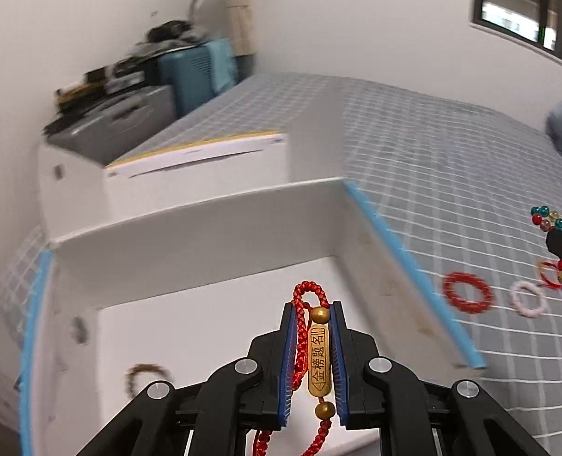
Could you check which is nearer to the camera, the surface at (204, 268) or the surface at (233, 73)?
=> the surface at (204, 268)
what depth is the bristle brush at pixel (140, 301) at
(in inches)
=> not found
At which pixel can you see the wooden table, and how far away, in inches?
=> no wooden table in this image
